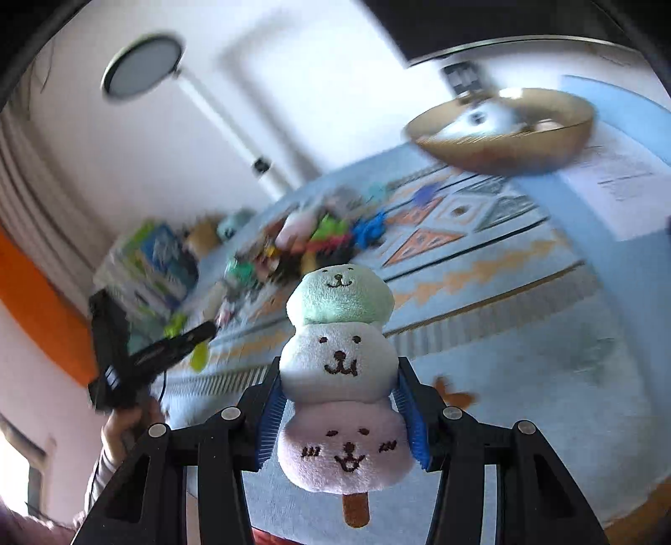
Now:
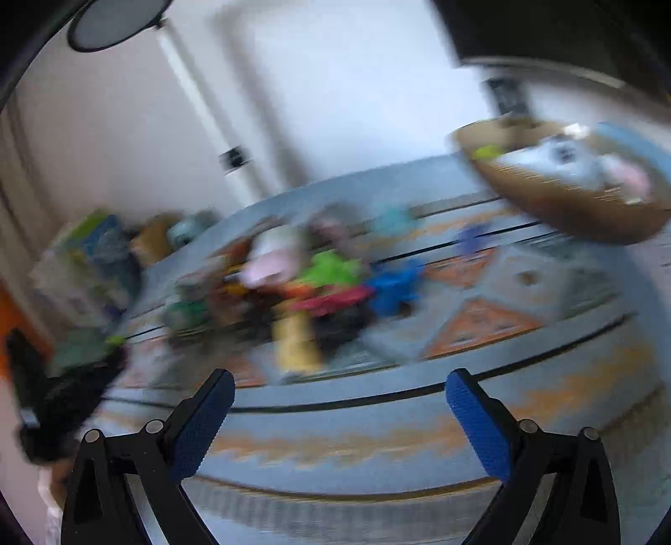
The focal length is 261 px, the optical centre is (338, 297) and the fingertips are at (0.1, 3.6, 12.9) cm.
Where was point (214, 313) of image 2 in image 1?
[258, 272]
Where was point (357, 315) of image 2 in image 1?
[348, 251]
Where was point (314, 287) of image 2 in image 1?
[322, 240]
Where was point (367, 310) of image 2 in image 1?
[354, 247]
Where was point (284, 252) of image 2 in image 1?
[304, 223]
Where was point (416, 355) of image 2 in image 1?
[379, 266]
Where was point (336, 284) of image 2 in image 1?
[334, 235]
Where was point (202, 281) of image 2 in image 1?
[249, 252]
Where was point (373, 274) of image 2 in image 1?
[359, 226]
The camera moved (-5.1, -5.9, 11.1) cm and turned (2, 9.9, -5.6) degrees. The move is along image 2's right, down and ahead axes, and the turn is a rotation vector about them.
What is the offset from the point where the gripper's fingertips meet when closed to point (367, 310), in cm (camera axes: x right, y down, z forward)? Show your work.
In image 1: (354, 247)
Lens distortion: small
Corrected for the turn = (354, 247) rotated by (-2, -9.9, 5.6) degrees = (313, 256)
Shift in x = 313 - 367 = -54 px
Pixels from centre = 313 - 338 = -25 px
Depth = (focal length · move right - pixels from centre · move ahead) / shift = (261 · (-5.1) - (-25) · 11.1) / (-54) = (-1331.1 - (-277.5)) / (-54) = -1053.6 / (-54) = 19.5 cm
Right of the camera = (x - centre x) · depth / focal length = (367 - 338) · 19.5 / 261 = 2.2 cm
Down from the camera = (y - centre y) · depth / focal length = (310 - 297) · 19.5 / 261 = 1.0 cm
Offset = (right, down, depth) - fingertips = (2.2, 1.0, 19.5) - (0.1, 3.6, 12.9) = (2.1, -2.6, 6.6) cm
Between the fingers? no
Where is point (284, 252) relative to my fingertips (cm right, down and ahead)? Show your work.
In image 1: (304, 223)
Lens distortion: too large to triangulate
Depth by eye ≈ 22.4 cm
Right of the camera ≈ -4.7 cm
Down from the camera ≈ -4.0 cm
Offset = (right, down, depth) - fingertips = (-4.7, -4.0, 22.4) - (0.1, 3.6, 12.9) = (-4.8, -7.6, 9.5) cm
Between the fingers? no
